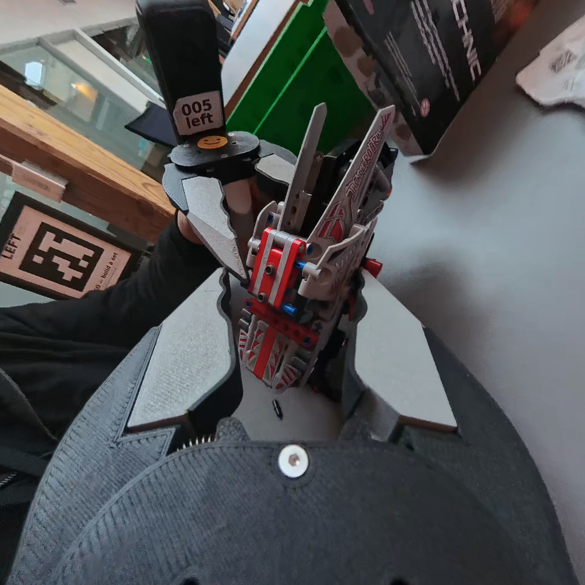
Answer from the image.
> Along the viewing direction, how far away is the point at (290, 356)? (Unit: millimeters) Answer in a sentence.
The point at (290, 356) is at a depth of 138 mm.
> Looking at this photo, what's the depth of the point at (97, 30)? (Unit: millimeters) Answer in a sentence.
The distance between the lens and the point at (97, 30) is 3953 mm.
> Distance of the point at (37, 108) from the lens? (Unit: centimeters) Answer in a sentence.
The point at (37, 108) appears at a camera distance of 78.6 cm.
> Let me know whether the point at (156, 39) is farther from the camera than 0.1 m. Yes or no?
yes
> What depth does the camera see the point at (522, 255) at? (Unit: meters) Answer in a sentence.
The camera sees the point at (522, 255) at a depth of 0.149 m.
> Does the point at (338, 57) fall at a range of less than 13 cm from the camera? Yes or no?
no
